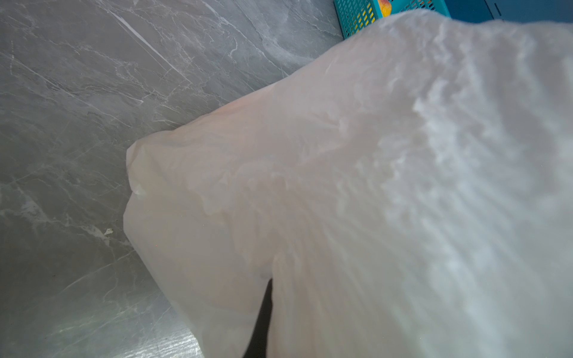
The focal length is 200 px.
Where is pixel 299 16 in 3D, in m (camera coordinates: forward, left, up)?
(0.426, -0.040, 0.316)

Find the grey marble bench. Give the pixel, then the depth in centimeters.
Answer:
[78,124], 23.0 centimeters

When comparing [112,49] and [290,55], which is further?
[290,55]

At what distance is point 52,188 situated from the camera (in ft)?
0.680

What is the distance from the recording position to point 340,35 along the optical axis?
0.464m

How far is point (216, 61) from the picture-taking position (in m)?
0.321

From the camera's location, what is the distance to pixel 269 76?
0.355 meters

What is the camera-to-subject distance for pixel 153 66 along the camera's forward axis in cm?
27.9

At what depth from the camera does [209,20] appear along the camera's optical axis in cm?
33.4

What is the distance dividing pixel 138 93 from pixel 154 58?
0.059m

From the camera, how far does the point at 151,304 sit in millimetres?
215

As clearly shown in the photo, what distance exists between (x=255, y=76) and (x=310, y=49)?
0.153 meters

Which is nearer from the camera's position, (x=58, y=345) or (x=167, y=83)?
(x=58, y=345)

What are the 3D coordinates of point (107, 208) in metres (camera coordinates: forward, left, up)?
(0.221, 0.190, -0.034)

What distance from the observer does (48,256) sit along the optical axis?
0.194 m

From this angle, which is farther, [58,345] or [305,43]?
[305,43]

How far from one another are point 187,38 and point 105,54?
11.0 cm

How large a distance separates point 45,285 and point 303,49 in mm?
481
